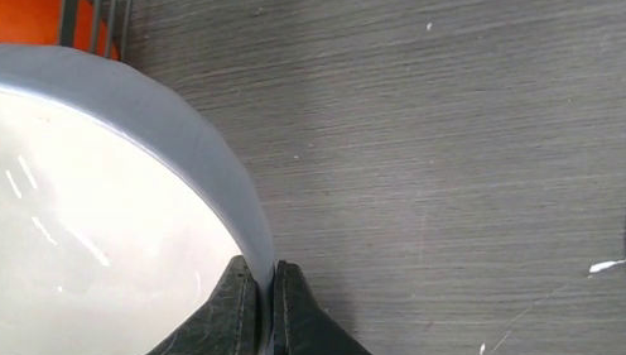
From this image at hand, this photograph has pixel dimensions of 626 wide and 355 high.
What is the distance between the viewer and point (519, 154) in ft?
1.000

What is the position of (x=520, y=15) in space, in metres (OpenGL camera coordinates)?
(0.104, 0.081, -0.287)

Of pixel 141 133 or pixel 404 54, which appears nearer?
pixel 141 133

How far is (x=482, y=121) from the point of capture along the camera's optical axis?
30.4 centimetres

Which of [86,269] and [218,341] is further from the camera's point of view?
[86,269]

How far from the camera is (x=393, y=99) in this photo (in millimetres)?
311

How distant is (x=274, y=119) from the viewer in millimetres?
328

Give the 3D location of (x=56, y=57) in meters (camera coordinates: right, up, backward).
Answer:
(-0.054, 0.025, -0.113)

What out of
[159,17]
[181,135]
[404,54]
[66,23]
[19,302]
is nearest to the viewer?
[181,135]

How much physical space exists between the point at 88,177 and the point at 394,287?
0.222 m

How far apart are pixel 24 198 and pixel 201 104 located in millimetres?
177

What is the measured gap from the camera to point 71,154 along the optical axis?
6.31 inches

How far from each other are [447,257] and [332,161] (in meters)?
0.089

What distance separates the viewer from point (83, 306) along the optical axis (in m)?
0.177

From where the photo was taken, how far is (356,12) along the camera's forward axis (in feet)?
0.993

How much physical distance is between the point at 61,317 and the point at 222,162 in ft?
0.325

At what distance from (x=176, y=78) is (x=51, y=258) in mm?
181

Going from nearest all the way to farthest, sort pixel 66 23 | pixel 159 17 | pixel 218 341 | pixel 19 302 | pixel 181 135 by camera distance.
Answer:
pixel 218 341 < pixel 181 135 < pixel 19 302 < pixel 66 23 < pixel 159 17

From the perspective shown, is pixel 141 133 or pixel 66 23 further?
pixel 66 23

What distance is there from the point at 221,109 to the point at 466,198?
153 millimetres

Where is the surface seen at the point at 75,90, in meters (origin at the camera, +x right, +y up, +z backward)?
(-0.046, 0.017, -0.104)

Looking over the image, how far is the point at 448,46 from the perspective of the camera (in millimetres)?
298

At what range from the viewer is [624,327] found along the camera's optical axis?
1.042ft
